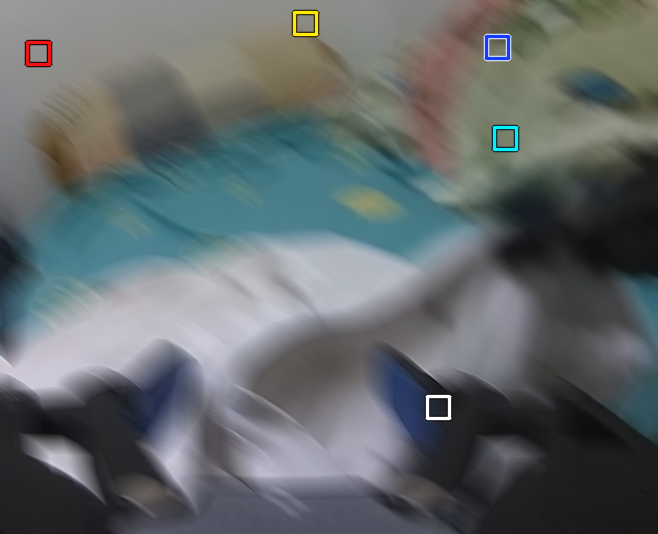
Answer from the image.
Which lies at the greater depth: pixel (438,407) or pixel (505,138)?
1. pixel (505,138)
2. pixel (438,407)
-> 1. pixel (505,138)
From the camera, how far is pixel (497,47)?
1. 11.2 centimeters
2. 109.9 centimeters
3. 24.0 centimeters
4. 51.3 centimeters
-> 4. 51.3 centimeters
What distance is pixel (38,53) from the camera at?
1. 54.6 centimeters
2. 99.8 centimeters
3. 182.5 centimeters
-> 2. 99.8 centimeters
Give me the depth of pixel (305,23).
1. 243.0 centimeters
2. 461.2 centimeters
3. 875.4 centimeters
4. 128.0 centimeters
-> 4. 128.0 centimeters
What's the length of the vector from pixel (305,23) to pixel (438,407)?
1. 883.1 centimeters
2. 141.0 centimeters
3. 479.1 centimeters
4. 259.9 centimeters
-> 2. 141.0 centimeters
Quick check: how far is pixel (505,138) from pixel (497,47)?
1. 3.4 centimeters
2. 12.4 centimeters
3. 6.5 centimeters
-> 2. 12.4 centimeters
